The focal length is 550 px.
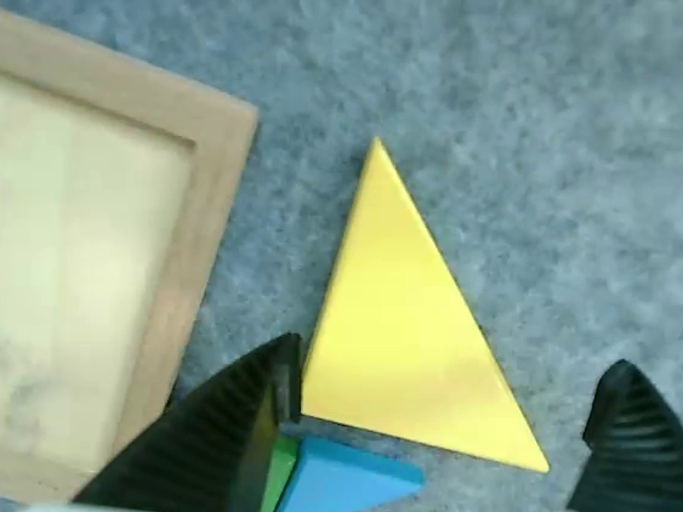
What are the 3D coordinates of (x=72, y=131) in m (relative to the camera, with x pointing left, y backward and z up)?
(0.058, -0.118, 0.027)

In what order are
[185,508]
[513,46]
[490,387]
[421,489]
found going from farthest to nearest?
[421,489]
[490,387]
[513,46]
[185,508]

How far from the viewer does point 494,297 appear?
13.4 cm

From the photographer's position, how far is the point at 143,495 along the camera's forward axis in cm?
8.0

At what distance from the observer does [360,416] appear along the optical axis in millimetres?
137

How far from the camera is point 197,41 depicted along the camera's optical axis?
11.4 cm

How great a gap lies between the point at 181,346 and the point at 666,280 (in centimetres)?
11.7

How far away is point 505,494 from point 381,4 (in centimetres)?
13.3

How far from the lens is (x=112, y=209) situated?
0.408 ft

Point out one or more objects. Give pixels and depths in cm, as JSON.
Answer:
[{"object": "yellow triangle", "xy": [408, 322], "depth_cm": 12.8}]

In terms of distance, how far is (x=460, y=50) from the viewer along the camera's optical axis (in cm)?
11.4

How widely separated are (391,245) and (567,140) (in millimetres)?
45

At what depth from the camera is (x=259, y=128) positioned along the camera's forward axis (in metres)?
0.120

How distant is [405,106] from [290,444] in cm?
9.2

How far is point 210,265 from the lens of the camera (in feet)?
0.405

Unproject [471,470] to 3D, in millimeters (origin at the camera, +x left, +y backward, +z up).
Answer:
(-36, -154, -60)

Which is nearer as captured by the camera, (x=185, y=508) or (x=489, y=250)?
(x=185, y=508)

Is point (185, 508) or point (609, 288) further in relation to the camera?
point (609, 288)
